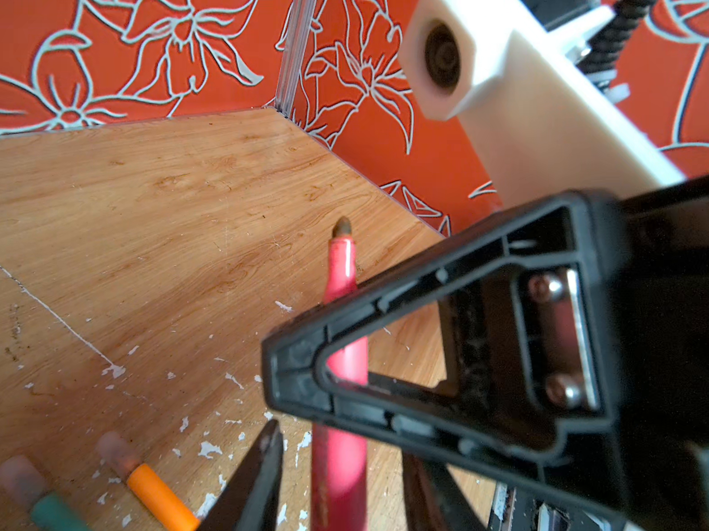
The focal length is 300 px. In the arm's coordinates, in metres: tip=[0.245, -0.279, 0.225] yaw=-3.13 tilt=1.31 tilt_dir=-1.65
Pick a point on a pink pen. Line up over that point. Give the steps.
Pink pen: pixel (338, 468)
Spot straight below the gripper: (335, 436)
Gap right in the image ≈ -0.002 m
Gap up in the image ≈ -0.010 m
Image right, in the arm's axes = (cos(yaw), sin(yaw)) = (cos(-3.13), sin(-3.13)) = (-1.000, -0.012)
Image up, in the arm's axes = (-sin(yaw), cos(yaw)) = (0.012, -1.000)
Move = gap right × image right + gap up × image up = -0.002 × (-1.000, -0.012) + (-0.010) × (0.012, -1.000) = (0.002, 0.010) m
Target = tip + move = (0.245, -0.279) + (0.002, 0.010) = (0.247, -0.269) m
Length of the move = √(0.002² + 0.010²) = 0.010 m
Lined up to begin with (within 0.02 m)? 0.010 < 0.02, so yes
